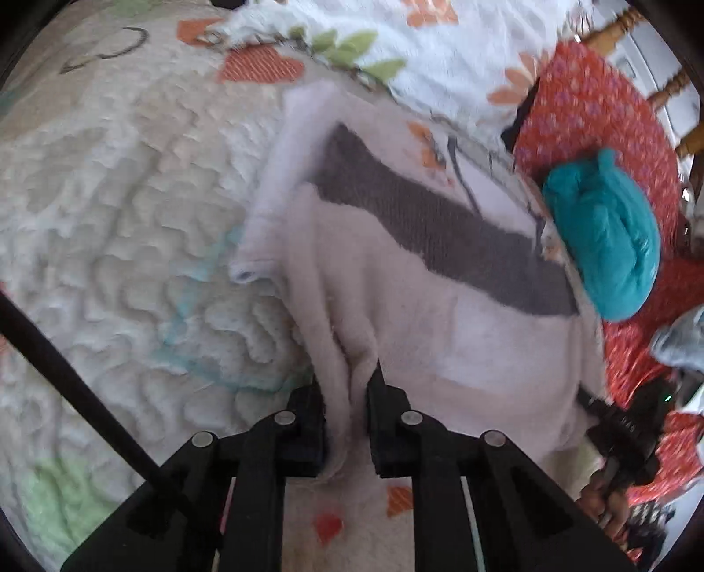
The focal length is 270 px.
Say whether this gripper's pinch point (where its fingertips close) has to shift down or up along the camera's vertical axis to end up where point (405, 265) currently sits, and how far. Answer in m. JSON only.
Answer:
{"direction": "up", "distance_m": 0.052}

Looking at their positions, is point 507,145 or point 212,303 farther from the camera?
point 507,145

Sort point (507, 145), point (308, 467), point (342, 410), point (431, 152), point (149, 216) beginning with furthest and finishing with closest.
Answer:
point (507, 145) → point (431, 152) → point (149, 216) → point (342, 410) → point (308, 467)

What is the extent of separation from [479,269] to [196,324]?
187mm

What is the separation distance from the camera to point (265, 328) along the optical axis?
13.1 centimetres

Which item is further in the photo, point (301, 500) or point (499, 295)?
point (499, 295)

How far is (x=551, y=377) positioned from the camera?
0.194 meters

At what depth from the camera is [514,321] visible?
183 millimetres

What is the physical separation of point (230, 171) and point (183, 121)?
6.1 cm

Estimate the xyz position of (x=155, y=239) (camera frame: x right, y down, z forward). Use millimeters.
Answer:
(-102, -30, 114)

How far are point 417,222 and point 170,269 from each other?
15.2 centimetres

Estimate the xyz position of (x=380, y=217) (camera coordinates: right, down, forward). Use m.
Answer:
(0.019, -0.047, 0.157)

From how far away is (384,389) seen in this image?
9.3 centimetres

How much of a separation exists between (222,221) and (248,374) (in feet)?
0.275

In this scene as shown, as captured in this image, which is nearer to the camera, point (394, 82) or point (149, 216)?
point (149, 216)

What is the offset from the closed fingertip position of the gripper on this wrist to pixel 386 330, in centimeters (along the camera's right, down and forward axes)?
(1.9, -1.8, 0.3)

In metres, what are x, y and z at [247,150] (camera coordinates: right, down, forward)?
(-0.068, -0.098, 0.155)

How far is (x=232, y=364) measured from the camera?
11.7cm

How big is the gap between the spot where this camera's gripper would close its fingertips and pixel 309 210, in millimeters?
81

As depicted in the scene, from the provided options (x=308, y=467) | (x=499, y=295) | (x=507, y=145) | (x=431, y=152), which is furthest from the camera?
(x=507, y=145)

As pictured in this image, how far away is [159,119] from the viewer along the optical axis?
12.3 centimetres

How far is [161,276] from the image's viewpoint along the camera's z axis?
0.366 feet

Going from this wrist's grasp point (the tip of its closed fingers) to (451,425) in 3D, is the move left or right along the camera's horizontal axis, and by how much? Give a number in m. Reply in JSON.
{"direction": "right", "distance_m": 0.061}

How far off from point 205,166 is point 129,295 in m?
0.091

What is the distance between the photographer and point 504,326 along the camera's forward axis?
0.577ft

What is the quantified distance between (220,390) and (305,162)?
0.132m

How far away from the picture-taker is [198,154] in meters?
0.137
